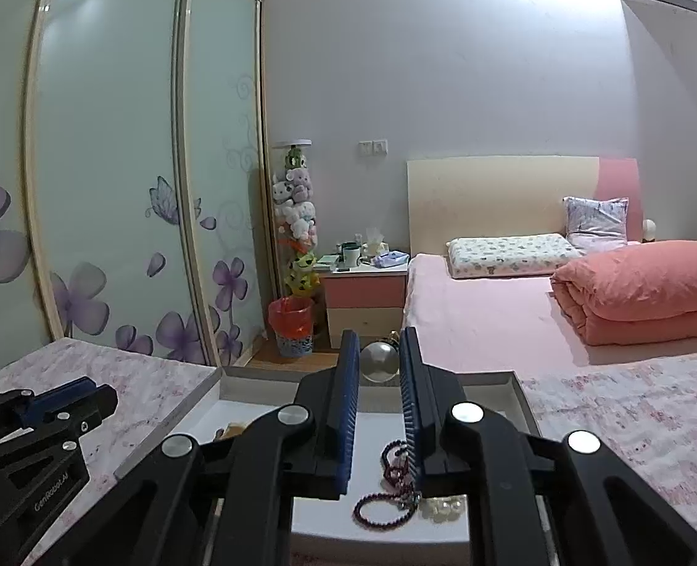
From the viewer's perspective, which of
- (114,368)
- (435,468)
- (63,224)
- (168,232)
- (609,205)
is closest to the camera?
(435,468)

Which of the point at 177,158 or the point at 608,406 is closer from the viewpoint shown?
the point at 608,406

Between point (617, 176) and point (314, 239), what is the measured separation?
1.857 m

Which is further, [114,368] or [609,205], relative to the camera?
[609,205]

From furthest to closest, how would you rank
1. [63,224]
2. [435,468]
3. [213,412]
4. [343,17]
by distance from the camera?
[343,17] → [63,224] → [213,412] → [435,468]

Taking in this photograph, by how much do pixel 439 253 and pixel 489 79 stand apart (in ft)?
3.507

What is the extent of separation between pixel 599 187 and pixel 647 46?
1111 mm

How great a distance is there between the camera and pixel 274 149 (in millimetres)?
2170

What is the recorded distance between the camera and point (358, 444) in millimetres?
323

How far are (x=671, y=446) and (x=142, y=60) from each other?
1.728 meters

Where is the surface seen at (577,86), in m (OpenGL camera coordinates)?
(1.351, 1.151, -1.739)

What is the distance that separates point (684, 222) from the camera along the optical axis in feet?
5.791

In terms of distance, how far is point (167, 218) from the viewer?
1417mm

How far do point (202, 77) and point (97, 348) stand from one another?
1473 millimetres

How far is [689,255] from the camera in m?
0.874

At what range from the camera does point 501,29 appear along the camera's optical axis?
1.745m

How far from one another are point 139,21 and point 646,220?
112.49 inches

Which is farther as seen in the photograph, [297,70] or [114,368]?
[297,70]

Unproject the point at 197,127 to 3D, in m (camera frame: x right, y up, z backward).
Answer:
(-0.702, 0.682, -1.529)

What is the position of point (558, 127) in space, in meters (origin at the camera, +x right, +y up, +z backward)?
(1.218, 0.890, -1.837)

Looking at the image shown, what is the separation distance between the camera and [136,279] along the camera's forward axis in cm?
124.6

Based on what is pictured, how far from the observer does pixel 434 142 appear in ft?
6.638

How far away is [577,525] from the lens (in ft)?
0.163
